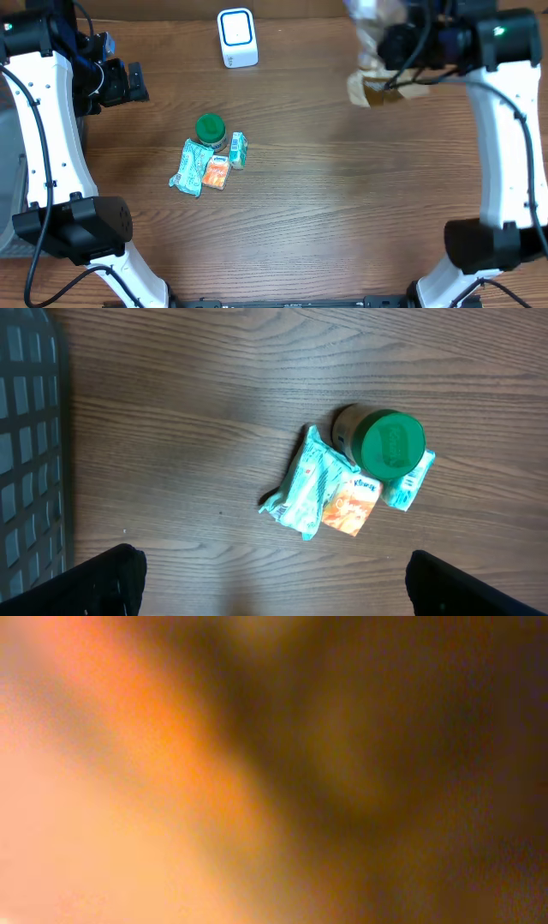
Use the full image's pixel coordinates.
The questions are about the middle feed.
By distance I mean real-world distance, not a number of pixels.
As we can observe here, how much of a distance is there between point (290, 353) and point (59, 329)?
227 millimetres

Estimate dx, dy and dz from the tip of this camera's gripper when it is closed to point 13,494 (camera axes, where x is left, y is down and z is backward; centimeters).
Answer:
(18.4, -1.1, -9.9)

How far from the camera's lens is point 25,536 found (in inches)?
8.40

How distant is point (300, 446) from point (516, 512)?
0.35 meters

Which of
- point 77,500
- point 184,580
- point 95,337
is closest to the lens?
point 95,337

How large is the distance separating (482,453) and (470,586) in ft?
1.26

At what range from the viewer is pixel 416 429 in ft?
0.84

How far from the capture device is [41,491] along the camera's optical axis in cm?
23.2

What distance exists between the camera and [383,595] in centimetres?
42.2

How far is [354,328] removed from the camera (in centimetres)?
30.4

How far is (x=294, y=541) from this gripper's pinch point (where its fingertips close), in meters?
0.29

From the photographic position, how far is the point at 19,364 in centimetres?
19.1

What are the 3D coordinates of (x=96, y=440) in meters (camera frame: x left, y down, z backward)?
(0.196, -0.025, -0.303)

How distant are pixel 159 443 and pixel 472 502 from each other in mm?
426

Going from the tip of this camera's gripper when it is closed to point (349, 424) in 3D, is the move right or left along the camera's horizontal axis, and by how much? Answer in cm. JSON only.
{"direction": "right", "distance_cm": 7.7}

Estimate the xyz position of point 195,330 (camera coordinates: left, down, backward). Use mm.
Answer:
(81, -136, -284)

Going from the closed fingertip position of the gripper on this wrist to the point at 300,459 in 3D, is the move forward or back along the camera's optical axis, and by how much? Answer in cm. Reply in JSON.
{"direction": "forward", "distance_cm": 21.3}

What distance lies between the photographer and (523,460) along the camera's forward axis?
1.254 ft

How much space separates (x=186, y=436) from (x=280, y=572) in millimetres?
223

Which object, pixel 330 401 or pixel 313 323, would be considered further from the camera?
pixel 330 401

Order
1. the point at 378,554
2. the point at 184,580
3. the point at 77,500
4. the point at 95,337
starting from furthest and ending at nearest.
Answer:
the point at 378,554 → the point at 184,580 → the point at 77,500 → the point at 95,337

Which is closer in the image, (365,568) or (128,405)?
(128,405)

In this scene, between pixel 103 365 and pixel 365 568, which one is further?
pixel 365 568

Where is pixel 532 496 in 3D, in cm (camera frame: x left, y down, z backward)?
(-37.7, 5.0, -40.3)

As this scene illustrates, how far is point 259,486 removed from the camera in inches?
13.51

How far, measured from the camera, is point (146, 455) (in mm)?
315

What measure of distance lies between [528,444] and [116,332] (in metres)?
0.53
